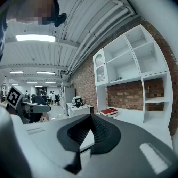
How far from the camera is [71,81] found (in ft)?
10.884

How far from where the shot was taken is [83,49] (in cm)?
143.6

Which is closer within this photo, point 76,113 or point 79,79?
point 76,113

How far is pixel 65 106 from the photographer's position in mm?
2498

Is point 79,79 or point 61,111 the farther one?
point 61,111

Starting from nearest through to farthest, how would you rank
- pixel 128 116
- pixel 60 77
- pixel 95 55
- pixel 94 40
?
pixel 128 116, pixel 95 55, pixel 94 40, pixel 60 77

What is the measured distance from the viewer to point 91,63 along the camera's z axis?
159.5 cm

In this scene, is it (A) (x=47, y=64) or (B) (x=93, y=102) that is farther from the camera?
(A) (x=47, y=64)

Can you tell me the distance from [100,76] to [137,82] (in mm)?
589

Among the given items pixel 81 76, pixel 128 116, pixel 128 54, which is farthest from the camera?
pixel 81 76

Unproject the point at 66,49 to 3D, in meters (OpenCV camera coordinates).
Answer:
(-0.908, -1.551, 1.724)

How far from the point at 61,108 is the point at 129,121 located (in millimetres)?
4402

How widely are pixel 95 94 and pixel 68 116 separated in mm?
1996

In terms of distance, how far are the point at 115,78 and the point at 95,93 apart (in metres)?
0.749

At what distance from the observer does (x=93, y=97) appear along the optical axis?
152.5 cm

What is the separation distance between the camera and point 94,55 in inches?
36.99

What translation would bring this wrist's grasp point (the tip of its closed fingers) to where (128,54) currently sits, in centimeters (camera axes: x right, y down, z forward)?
(48.4, -47.7, 36.4)

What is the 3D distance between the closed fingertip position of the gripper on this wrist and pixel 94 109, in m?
1.516

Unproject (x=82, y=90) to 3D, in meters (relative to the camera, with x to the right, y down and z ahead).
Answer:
(-0.245, 0.063, 2.104)

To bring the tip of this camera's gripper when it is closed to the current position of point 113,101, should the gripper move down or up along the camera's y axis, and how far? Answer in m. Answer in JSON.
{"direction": "down", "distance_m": 0.203}

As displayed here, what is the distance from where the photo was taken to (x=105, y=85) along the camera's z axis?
40.52 inches

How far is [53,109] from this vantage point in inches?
138.97

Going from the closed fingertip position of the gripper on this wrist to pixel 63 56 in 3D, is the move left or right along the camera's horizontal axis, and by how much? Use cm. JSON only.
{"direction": "left", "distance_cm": 121.4}

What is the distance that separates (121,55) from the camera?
0.518 meters

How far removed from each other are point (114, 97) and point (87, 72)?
1211mm

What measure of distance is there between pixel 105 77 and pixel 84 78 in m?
1.329

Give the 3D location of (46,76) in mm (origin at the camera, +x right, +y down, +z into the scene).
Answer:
(-3619, -1004, 3737)
